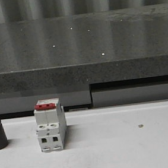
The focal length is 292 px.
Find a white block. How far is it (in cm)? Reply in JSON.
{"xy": [52, 126], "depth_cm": 45.3}
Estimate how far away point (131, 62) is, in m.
0.527
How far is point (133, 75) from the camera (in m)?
0.540
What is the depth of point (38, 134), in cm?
44.8
